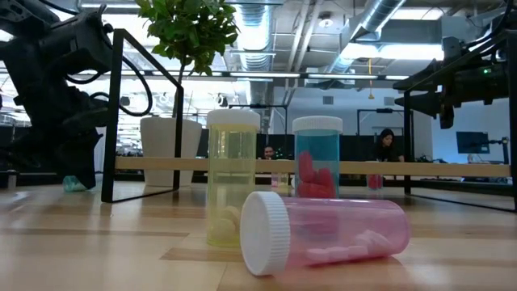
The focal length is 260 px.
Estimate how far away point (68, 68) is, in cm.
34.7
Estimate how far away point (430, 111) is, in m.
0.492
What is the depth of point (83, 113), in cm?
31.5
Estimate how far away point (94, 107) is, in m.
0.332
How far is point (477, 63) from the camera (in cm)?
44.3
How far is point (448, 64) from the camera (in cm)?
39.8
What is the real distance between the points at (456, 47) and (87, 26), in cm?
52.3
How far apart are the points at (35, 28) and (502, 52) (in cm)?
70.1
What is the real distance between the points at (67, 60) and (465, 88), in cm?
59.5
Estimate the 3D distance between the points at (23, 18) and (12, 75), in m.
0.073
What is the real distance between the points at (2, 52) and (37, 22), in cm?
6.5
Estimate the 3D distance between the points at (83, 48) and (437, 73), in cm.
52.1
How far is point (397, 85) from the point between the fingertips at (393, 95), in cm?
3.0
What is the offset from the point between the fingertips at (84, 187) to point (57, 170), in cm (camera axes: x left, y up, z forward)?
2.8, 2.6, -1.5
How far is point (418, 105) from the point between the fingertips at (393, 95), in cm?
4.8
